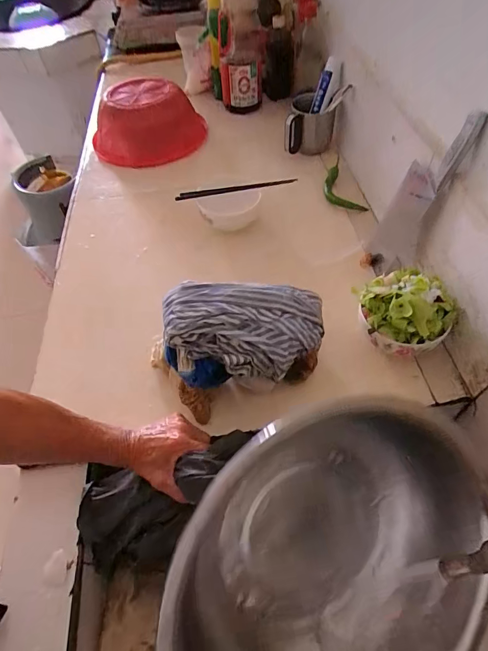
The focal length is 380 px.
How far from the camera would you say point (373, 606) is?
440 mm

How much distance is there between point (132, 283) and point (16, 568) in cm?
54.3

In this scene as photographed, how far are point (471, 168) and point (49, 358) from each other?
3.125 feet

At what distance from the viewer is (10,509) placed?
509 mm

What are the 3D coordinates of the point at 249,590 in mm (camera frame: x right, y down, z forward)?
(6, 285, 408)

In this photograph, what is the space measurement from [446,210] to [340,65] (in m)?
0.524

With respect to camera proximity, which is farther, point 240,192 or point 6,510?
point 240,192

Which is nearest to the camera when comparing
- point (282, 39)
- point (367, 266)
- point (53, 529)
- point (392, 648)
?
point (392, 648)

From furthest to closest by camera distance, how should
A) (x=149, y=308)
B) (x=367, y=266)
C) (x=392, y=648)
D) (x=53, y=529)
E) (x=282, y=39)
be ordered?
(x=282, y=39) > (x=149, y=308) > (x=367, y=266) > (x=53, y=529) > (x=392, y=648)

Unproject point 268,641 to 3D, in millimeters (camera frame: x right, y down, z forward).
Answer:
(27, 339, 408)

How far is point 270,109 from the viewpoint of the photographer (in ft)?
3.711

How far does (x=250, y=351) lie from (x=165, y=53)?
1.404 m

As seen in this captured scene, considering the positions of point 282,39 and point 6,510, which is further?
point 282,39

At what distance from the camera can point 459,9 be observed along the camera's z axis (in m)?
0.572

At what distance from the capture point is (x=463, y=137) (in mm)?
489

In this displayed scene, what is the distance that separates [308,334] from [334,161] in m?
0.574

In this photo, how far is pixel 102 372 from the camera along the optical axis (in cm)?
98.3

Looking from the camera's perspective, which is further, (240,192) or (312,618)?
(240,192)

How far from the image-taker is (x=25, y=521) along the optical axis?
50.0cm

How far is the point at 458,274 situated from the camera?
560 millimetres

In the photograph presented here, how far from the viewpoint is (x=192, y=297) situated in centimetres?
46.6

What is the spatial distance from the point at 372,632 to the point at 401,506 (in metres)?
0.139

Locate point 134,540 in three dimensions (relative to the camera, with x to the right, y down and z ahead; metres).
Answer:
(-0.136, 0.267, 0.472)
